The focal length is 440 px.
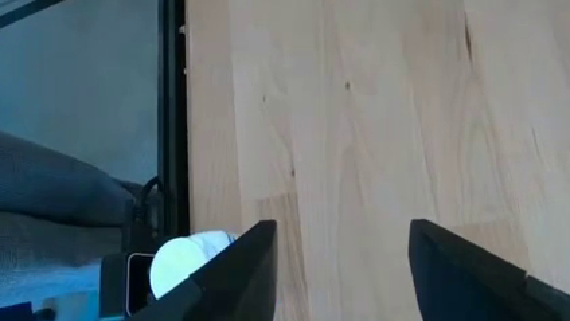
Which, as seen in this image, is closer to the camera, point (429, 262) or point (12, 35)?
point (429, 262)

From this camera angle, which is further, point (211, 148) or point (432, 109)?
point (211, 148)

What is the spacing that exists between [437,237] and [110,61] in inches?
62.75

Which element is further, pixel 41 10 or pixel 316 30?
pixel 41 10

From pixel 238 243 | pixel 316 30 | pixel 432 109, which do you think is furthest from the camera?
pixel 316 30

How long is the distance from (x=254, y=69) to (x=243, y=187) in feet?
0.329

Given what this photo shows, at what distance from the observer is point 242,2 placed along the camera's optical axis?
390 mm

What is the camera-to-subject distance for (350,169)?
0.305 metres

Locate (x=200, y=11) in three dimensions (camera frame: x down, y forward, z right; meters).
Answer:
(-0.139, 0.410, -0.077)

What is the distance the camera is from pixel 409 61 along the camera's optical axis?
0.306 m

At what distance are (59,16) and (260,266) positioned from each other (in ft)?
6.375

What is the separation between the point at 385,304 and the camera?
27.1 cm

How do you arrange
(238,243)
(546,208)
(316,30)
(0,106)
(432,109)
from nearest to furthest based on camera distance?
(238,243) < (546,208) < (432,109) < (316,30) < (0,106)

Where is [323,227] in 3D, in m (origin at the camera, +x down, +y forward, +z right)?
(0.047, 0.302, 0.027)

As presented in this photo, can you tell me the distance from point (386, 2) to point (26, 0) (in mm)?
1995

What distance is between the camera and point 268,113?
347 millimetres

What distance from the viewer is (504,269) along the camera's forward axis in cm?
7.4

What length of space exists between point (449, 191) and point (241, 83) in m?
0.190

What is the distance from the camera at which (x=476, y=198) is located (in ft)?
0.865

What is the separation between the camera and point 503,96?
0.272 meters

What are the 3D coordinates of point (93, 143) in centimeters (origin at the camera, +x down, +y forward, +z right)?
(-5.7, 145.3, -62.2)

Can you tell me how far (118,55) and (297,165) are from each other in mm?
1359

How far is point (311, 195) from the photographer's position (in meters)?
0.313
